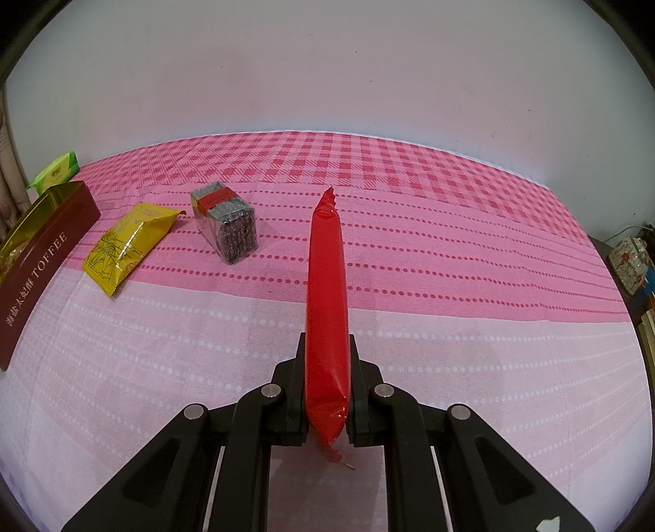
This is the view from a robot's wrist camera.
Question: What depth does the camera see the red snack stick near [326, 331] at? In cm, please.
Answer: approximately 8.1 cm

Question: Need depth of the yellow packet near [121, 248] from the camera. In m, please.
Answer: approximately 0.148 m

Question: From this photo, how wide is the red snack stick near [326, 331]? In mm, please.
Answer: approximately 14 mm

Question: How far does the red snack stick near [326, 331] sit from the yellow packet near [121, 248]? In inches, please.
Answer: approximately 7.0 in

